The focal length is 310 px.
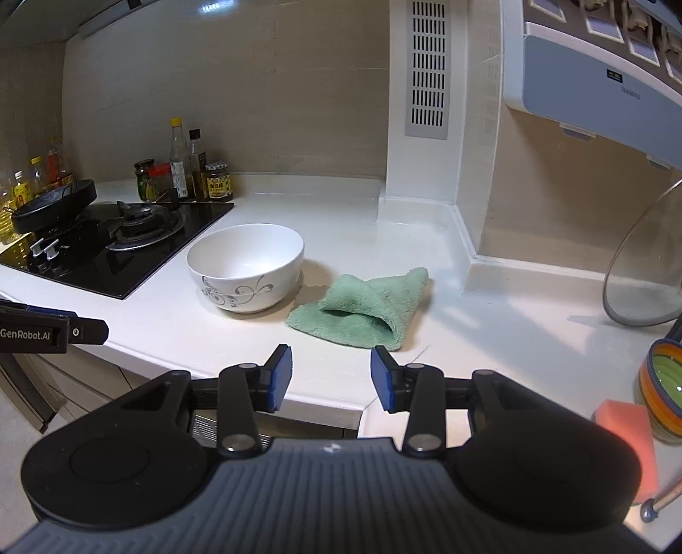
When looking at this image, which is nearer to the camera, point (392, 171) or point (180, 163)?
point (392, 171)

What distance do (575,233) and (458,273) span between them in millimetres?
197

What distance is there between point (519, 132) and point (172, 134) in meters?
0.78

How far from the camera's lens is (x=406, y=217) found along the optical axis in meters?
0.64

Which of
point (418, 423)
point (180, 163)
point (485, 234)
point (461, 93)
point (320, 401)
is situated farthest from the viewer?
point (180, 163)

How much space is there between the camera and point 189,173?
0.76 metres

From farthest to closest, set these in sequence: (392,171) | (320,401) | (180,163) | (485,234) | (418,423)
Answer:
(180,163) > (392,171) > (485,234) > (320,401) > (418,423)

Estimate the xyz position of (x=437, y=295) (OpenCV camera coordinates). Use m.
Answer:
(0.150, 0.024, 0.438)

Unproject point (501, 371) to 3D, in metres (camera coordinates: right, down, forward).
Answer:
(0.189, 0.104, 0.312)

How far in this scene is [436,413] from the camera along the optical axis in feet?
0.22

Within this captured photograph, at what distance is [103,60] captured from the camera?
65.9cm

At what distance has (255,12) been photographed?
1.859 ft

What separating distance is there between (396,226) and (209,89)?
607 mm

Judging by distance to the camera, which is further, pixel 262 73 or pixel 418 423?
pixel 262 73

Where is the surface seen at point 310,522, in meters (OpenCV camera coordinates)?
(-0.003, 0.037, 0.039)

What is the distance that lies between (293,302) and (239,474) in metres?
0.38

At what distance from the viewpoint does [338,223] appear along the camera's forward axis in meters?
0.66

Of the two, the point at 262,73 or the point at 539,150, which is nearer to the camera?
the point at 539,150

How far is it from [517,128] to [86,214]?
42.46 inches

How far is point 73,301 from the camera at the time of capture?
1.359 feet

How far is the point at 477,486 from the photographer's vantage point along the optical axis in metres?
0.04

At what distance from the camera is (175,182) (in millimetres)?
758

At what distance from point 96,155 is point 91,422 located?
1224 mm
